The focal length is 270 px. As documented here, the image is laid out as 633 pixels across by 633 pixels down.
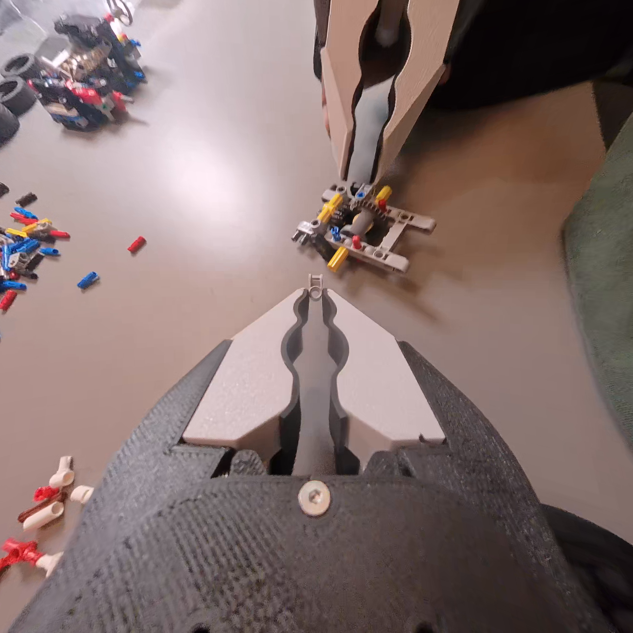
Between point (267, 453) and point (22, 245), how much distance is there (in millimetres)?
295

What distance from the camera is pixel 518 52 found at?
21.3cm

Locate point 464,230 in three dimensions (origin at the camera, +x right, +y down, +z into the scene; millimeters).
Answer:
(106, -61, 190)

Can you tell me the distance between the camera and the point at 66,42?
1.108 feet

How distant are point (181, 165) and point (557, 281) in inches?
12.20

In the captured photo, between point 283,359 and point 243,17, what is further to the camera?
point 243,17

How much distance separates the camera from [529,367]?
0.511 feet

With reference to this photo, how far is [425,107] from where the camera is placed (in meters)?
0.23

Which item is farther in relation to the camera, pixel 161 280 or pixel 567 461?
pixel 161 280

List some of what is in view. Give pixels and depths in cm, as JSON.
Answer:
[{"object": "desk", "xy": [205, 164], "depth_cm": 24.0}, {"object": "dark gear", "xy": [377, 210], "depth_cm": 17.5}]

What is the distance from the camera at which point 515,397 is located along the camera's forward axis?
0.497ft

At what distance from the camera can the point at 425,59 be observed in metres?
0.14

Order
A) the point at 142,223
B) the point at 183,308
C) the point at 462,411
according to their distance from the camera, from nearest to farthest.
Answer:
1. the point at 462,411
2. the point at 183,308
3. the point at 142,223

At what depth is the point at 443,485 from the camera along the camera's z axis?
0.06 meters

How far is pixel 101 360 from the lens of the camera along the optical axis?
0.19 m

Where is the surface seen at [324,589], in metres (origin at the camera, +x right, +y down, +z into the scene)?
(0.001, 0.041, 0.040)

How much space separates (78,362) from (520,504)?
0.25 metres

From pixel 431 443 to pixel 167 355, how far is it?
0.18 m
